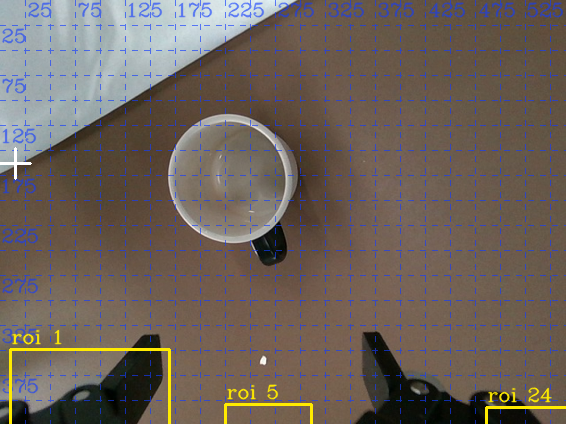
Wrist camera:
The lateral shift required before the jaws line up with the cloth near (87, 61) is 184 millimetres to the left.
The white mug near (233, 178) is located 204 millimetres from the end effector's fingertips.
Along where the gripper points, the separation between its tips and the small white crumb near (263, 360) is 190 millimetres.
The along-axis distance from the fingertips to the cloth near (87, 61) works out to 199 millimetres.
